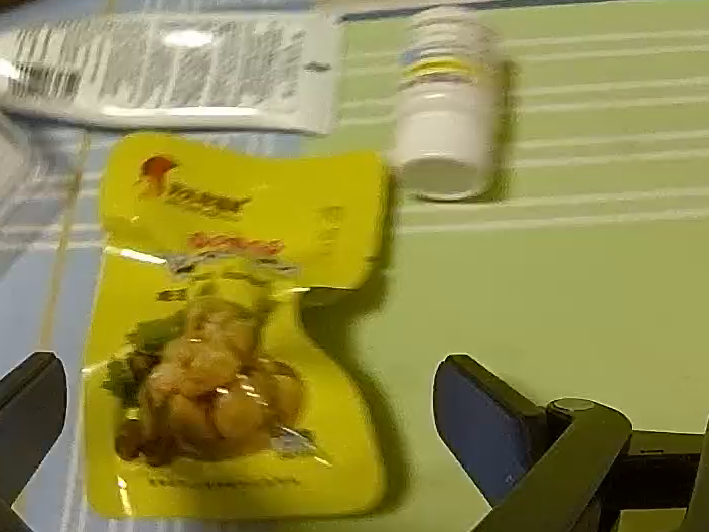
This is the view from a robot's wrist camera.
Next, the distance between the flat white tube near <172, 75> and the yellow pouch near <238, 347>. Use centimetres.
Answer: roughly 10 centimetres
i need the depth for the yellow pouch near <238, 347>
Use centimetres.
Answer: Estimated at 18 centimetres.
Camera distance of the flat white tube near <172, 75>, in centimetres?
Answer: Maybe 24 centimetres.
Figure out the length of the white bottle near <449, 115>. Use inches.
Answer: About 2 inches.
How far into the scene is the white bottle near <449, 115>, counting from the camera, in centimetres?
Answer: Close to 18 centimetres.
